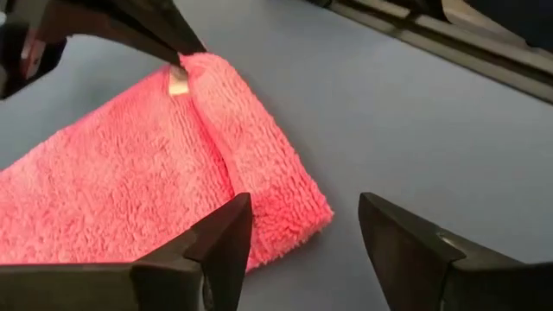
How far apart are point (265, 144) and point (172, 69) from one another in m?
0.095

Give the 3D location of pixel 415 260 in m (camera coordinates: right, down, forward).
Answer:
(0.034, 0.026, 0.069)

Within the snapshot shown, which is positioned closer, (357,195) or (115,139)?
(357,195)

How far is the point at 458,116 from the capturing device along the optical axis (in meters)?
0.123

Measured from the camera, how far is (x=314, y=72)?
0.158 meters

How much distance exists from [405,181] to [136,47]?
16.2 centimetres

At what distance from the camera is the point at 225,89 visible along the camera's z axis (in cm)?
15.1

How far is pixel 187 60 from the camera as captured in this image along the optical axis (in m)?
0.164

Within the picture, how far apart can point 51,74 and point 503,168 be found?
338mm

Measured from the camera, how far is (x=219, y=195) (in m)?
0.144

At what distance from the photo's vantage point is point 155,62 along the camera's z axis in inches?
8.33

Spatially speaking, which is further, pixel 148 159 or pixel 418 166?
pixel 148 159

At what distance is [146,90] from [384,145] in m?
0.156

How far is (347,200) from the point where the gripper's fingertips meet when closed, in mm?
25

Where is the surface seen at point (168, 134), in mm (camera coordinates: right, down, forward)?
(-67, -14, 169)

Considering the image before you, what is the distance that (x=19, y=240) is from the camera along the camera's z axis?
17.1 centimetres

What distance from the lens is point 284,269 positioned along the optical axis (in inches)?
4.78

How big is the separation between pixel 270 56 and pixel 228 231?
0.425 feet

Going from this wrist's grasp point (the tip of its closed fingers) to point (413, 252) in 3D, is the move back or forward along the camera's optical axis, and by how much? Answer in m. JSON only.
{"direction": "back", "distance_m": 0.040}

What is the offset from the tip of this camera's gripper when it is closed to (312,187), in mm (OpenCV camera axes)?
(4, -7, 10)

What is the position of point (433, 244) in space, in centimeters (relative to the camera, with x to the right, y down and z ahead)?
(3.6, 2.0, 6.5)

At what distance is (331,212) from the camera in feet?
0.382

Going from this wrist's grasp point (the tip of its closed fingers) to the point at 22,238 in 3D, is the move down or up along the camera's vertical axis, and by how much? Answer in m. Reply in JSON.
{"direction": "down", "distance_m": 0.031}

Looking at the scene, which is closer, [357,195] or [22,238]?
[357,195]

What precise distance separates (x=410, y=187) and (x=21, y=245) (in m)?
0.223
